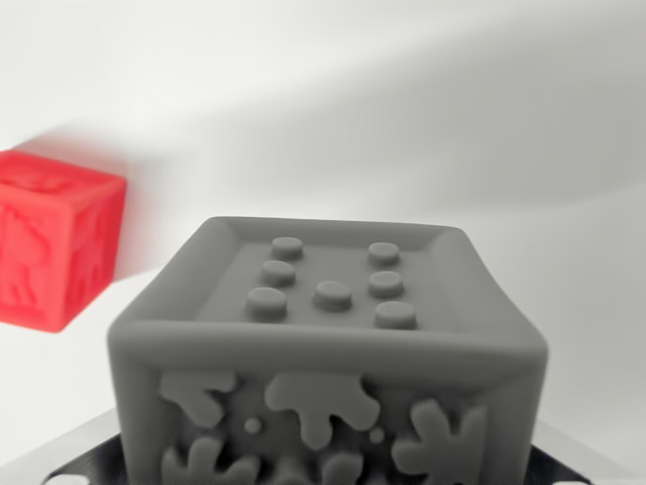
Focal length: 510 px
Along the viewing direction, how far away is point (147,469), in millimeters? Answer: 77 millimeters.
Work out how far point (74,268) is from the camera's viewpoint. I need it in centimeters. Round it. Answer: 21 centimeters.
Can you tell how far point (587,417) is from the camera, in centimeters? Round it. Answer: 27 centimeters.
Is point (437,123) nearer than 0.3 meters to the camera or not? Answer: Yep.
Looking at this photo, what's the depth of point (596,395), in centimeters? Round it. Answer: 27 centimeters.
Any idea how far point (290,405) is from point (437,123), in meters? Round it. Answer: 0.18 meters.
